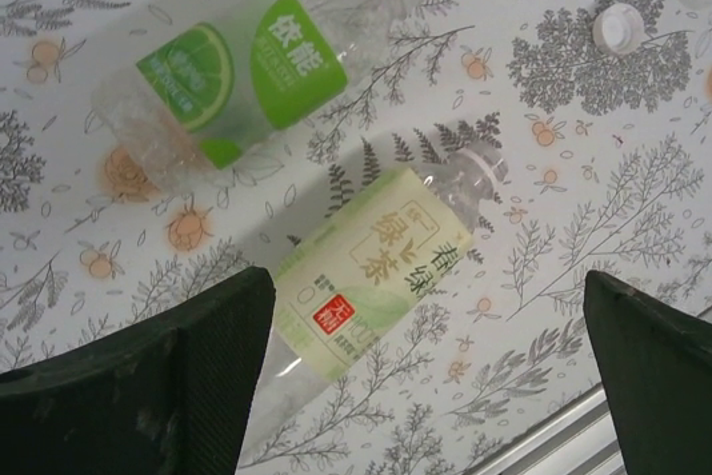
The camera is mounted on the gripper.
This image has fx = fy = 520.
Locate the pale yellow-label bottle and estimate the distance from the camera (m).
(375, 267), 0.243 metres
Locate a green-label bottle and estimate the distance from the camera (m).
(247, 58), 0.221 metres
